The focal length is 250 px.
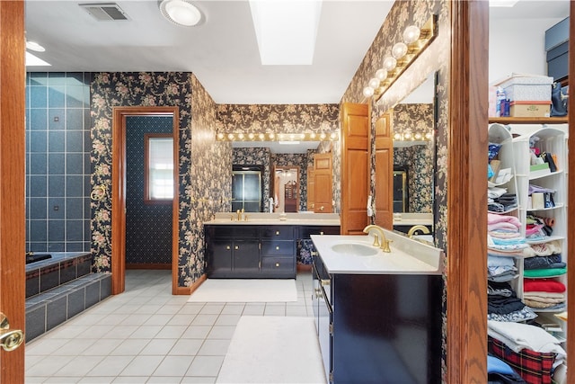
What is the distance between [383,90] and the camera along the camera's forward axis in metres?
2.08

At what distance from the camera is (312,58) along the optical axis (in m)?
2.66

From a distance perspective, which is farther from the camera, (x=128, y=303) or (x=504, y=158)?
(x=128, y=303)

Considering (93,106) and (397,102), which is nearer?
(397,102)

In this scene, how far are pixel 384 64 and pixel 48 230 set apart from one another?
396 cm

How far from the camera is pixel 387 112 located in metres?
2.02

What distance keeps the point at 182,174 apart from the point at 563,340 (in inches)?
143

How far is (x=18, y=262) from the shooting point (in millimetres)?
583

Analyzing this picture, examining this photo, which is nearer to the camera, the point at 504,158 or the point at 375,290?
the point at 375,290

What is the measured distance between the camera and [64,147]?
9.88ft

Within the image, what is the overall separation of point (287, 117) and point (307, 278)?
7.90 ft

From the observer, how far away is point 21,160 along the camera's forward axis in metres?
0.59

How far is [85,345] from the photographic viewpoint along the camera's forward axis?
2.00 metres

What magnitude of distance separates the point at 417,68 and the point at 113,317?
3337mm

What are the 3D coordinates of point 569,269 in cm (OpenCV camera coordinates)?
(57, 16, 51)

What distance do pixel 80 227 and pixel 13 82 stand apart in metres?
3.14

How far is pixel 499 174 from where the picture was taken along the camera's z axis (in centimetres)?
188

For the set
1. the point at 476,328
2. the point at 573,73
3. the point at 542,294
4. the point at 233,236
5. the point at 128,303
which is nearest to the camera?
the point at 573,73

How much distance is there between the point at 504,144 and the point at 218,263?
330 cm

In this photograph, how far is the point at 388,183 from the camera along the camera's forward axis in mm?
2061

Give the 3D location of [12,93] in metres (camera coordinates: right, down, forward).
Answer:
(-0.60, -0.22, 0.55)

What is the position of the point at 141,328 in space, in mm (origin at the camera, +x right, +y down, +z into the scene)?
(-1303, 1219, 2252)

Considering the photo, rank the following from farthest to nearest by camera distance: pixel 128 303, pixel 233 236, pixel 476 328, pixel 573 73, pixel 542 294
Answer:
pixel 233 236
pixel 128 303
pixel 542 294
pixel 476 328
pixel 573 73
